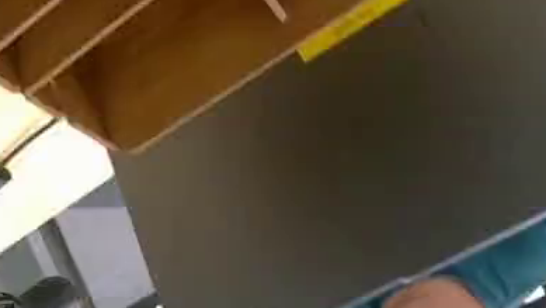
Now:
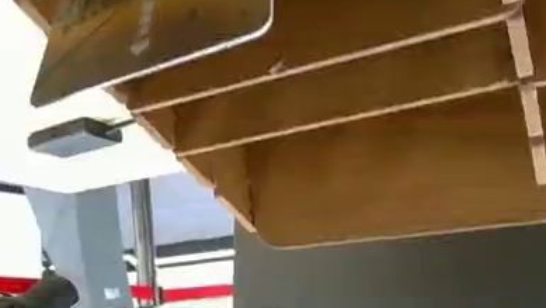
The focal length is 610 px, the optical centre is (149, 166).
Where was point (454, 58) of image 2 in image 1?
out of view
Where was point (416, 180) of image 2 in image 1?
[208, 56]
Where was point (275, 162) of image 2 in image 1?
[110, 88]
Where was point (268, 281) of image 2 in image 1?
[159, 210]
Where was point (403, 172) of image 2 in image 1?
[198, 54]
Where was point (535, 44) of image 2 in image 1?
out of view
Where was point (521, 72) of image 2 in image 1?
out of view
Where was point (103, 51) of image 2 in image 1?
out of view
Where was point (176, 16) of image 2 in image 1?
out of view
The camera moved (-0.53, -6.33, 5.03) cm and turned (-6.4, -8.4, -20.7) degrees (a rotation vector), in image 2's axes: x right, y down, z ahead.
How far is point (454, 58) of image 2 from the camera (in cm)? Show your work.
In image 1: out of view, so can't triangulate
Estimated depth ≈ 16.0 cm
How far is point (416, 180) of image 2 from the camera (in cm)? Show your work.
In image 1: (208, 56)
Lens distortion: small
Corrected for the turn = (208, 56) rotated by (6.4, 8.4, 20.7) degrees = (351, 27)
Parallax in y = 27 - 180 = -153 px
Pixels from centre = 27 - 166 = -139 px
Depth = (focal length · move down - pixels from centre · move ahead) / parallax = (610 · (-6.33) - (-139) · 5.03) / (-153) = (-3861.3 - (-699.17)) / (-153) = -3162.13 / (-153) = 20.7 cm
